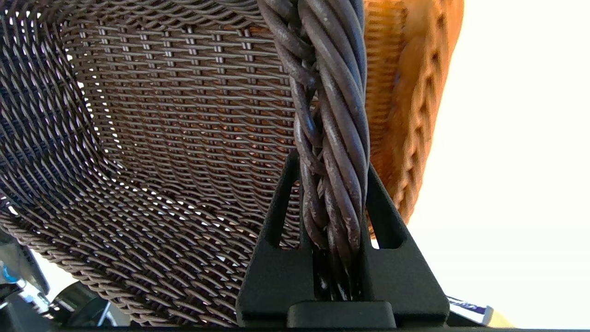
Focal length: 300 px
point (460, 232) range from camera - 27.6 centimeters
point (510, 286) depth value - 27.2 centimeters
point (510, 286) to point (537, 302) straight line - 2.4 centimeters
further back: point (537, 302) or point (545, 37) - point (537, 302)
distance camera to point (545, 113) - 21.5 centimeters
